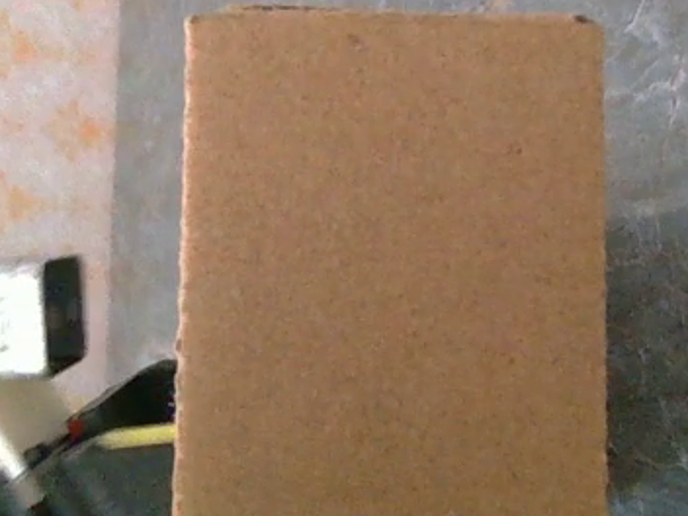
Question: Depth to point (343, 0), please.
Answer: 36.9 cm

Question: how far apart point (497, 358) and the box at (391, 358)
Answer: 1.0 cm

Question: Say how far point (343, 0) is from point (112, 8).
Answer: 45.1 cm

